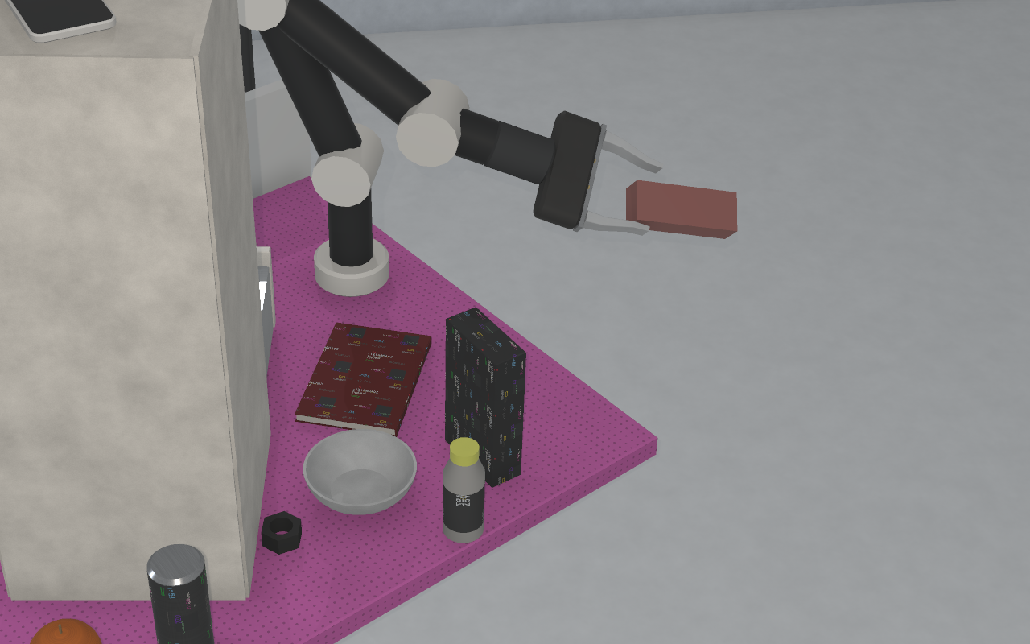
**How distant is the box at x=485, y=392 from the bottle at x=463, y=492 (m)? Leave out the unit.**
0.11

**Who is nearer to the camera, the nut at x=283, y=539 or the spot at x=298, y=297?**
nut at x=283, y=539

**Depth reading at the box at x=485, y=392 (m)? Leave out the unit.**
1.79

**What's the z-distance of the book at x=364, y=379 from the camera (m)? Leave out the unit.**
1.97

